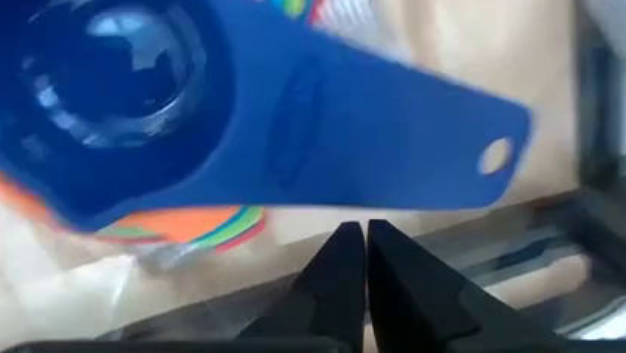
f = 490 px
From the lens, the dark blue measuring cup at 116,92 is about 0.099 metres away.
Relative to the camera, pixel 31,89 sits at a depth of 0.095 metres.
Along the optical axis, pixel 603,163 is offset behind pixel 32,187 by 0.117 metres.
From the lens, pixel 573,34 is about 0.188 metres away.
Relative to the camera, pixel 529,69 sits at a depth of 0.191 metres.
